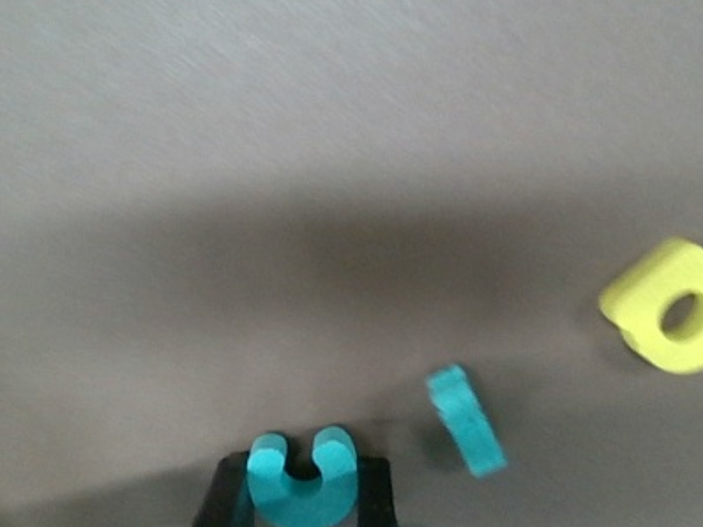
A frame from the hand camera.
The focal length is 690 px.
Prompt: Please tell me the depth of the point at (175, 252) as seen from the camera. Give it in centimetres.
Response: 15.0 cm

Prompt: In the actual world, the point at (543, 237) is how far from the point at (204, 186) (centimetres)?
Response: 7.5 cm

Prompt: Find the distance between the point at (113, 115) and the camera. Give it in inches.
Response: 5.7 in

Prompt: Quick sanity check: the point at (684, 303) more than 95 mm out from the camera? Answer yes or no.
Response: yes

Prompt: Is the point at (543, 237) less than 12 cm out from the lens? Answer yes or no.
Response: no

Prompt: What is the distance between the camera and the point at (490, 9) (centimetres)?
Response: 14.0 cm

